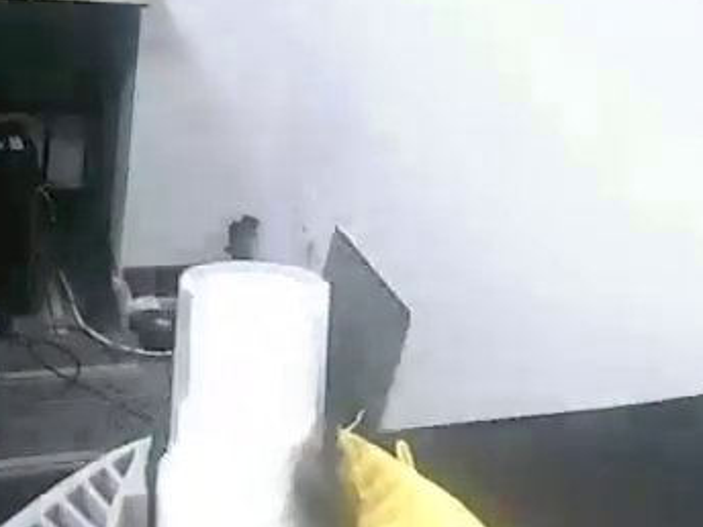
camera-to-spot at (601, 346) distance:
103 centimeters
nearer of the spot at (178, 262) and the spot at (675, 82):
The spot at (675, 82)
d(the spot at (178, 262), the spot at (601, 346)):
117 centimeters
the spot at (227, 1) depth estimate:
172 centimeters
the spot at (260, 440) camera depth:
11 centimeters
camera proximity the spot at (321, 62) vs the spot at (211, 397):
The spot at (211, 397)
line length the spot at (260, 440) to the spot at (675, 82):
87 centimeters
